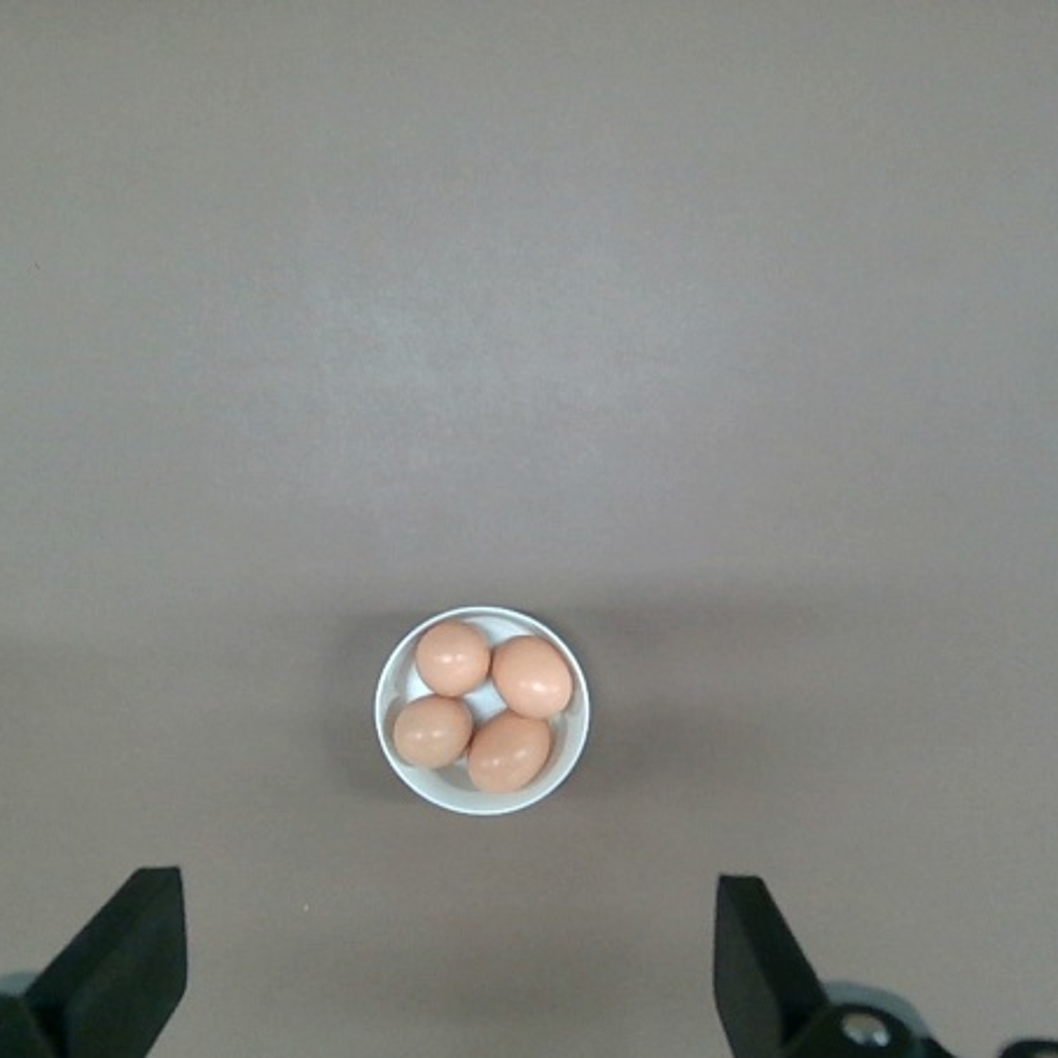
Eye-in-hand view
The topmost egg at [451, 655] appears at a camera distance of 19 in.
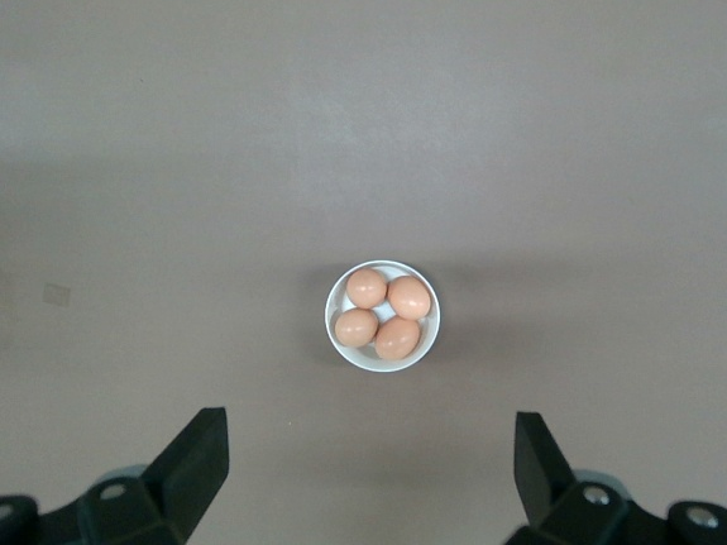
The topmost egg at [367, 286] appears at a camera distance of 20 in.
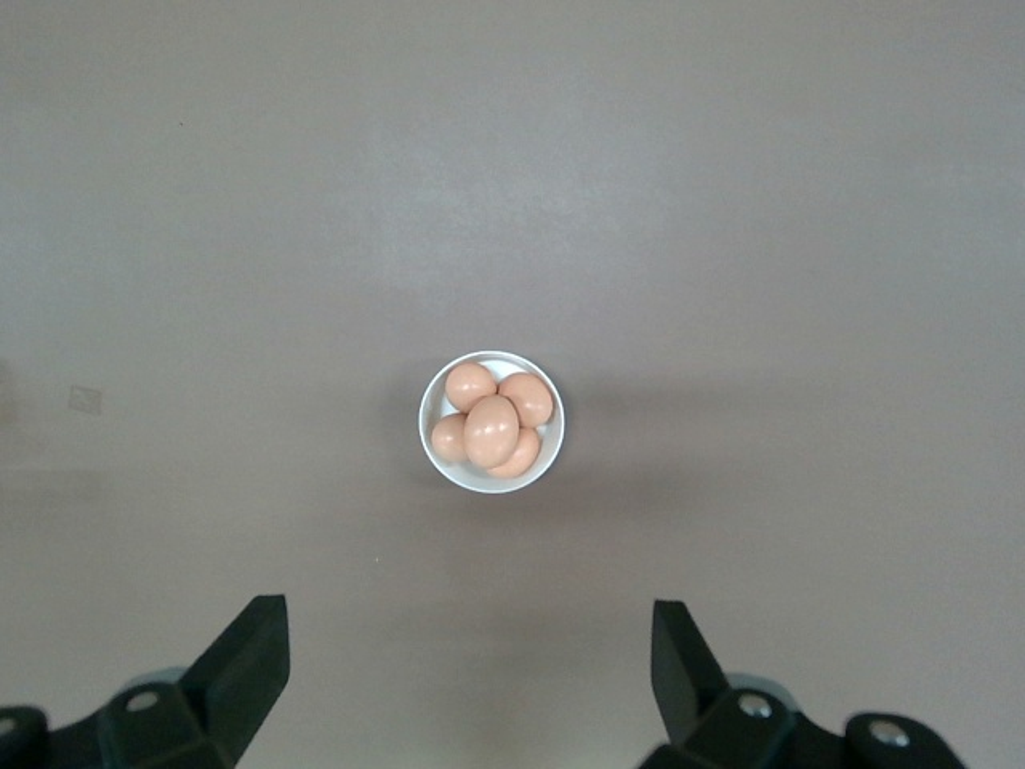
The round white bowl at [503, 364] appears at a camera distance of 21 in.
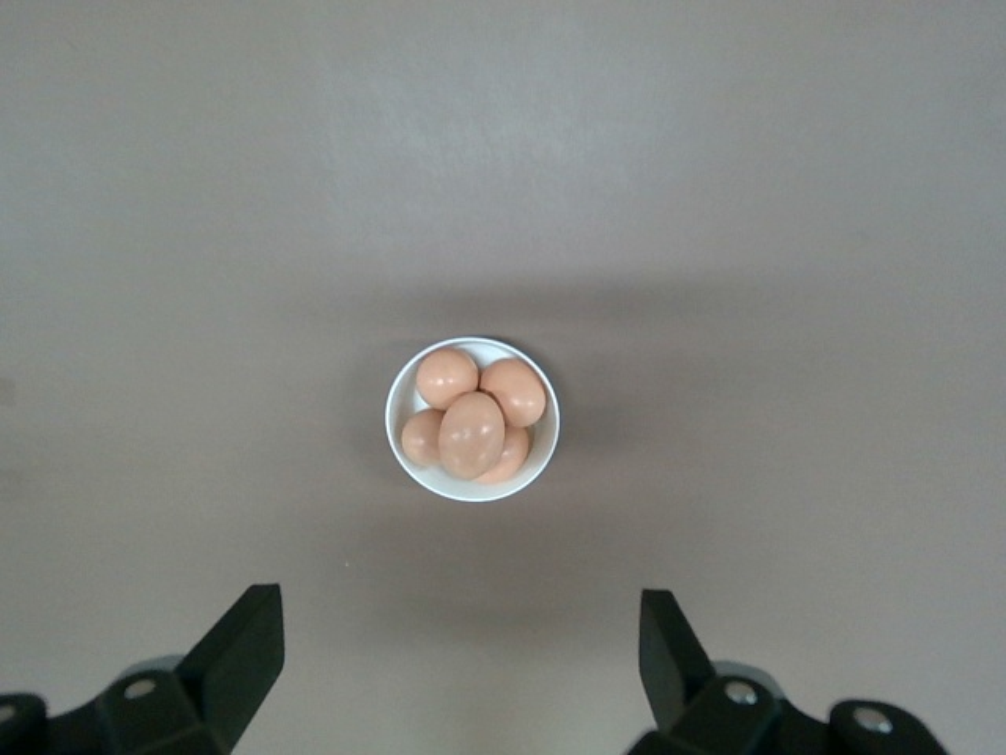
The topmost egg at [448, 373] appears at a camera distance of 16 in.
